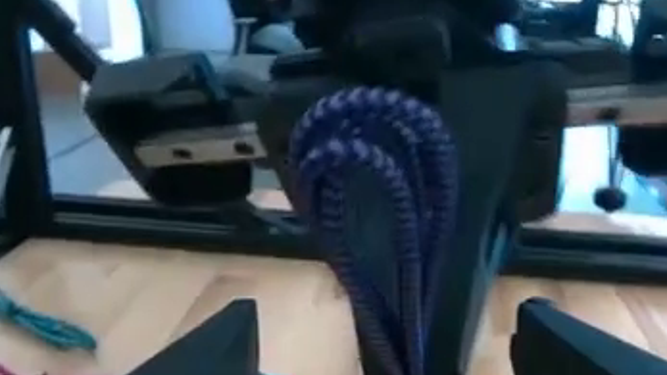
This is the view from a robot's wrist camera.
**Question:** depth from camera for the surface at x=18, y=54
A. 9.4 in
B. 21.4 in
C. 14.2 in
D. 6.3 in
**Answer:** B.

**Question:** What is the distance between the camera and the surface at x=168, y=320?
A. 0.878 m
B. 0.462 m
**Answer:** B.

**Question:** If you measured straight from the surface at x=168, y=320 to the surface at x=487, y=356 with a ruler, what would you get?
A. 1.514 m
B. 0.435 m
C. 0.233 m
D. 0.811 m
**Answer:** C.

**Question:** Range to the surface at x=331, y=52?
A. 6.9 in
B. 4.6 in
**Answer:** A.

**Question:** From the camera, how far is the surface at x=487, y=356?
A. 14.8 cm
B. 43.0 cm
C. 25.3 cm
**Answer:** B.

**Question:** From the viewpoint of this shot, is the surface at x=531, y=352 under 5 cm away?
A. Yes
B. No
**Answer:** B.

